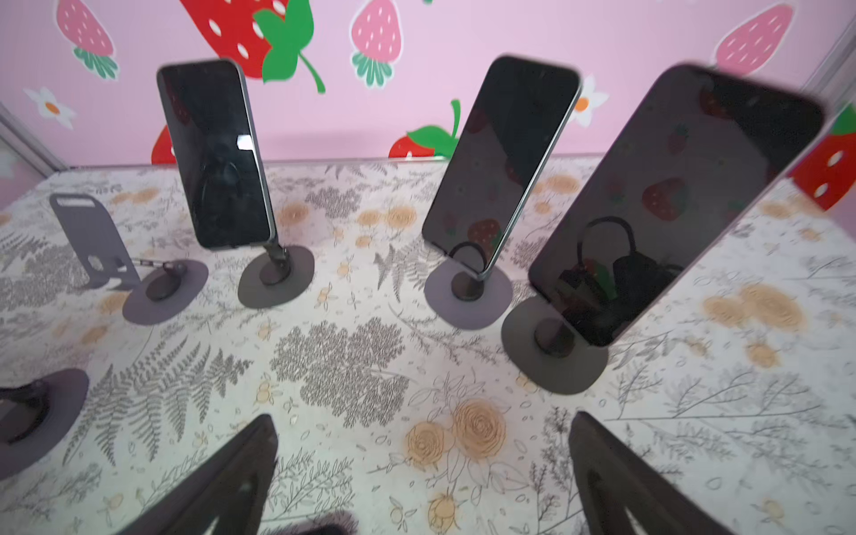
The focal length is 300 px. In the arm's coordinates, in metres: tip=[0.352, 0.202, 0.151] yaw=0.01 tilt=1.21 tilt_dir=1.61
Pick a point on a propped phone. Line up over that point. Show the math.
Propped phone: at (671, 208)
Where the gripper would land: (440, 496)
Gap right in the picture ≈ 0.134 m
Gap up in the picture ≈ 0.100 m
Picture right, in the arm's axes = (cos(yaw), sin(yaw)) = (cos(0.01), sin(0.01)) = (1.000, 0.010)
Picture up, in the arm's axes = (-sin(yaw), cos(yaw)) = (-0.010, 1.000)
Move = gap right × picture right + gap up × picture up = 0.134 × (1.000, 0.010) + 0.100 × (-0.010, 1.000) = (0.133, 0.101) m
Target = tip + move = (0.352, 0.202) + (0.133, 0.101) = (0.485, 0.303) m
Length of the move = √(0.133² + 0.101²) = 0.167 m
Already lined up (within 0.02 m)? 0.167 ≥ 0.02, so no
